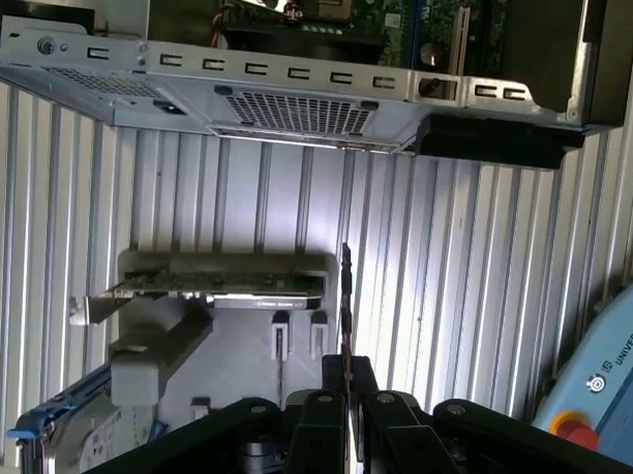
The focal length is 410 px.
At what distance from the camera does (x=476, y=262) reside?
38.9 cm

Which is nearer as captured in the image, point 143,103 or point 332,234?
point 143,103

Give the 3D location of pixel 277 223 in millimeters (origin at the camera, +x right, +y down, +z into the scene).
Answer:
(-36, -13, 384)

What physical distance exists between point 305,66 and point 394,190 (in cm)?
19.4

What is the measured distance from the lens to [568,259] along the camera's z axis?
15.38 inches

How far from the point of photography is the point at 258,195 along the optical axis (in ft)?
1.25

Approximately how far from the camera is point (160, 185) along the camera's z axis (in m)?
0.38

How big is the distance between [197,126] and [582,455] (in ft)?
1.17

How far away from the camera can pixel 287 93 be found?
22.1cm

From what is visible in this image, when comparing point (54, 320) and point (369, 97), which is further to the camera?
point (54, 320)

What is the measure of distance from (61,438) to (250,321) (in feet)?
0.56

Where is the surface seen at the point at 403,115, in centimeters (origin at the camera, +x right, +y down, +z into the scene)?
(5.1, -7.2, 24.0)

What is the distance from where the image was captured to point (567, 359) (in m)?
0.40

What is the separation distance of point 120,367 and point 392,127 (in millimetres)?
231

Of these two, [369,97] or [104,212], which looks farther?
[104,212]

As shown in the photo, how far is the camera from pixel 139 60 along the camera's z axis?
8.26 inches

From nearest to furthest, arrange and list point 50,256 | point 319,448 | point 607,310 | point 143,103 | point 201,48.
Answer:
point 319,448 → point 201,48 → point 143,103 → point 607,310 → point 50,256

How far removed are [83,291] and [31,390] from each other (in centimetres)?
11.3

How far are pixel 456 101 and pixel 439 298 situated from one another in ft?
0.74

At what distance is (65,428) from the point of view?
256 millimetres

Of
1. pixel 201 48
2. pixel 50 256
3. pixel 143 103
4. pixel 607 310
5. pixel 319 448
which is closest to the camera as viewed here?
pixel 319 448

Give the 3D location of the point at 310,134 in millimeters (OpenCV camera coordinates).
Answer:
(-4, -81, 326)

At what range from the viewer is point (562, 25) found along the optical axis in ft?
0.79
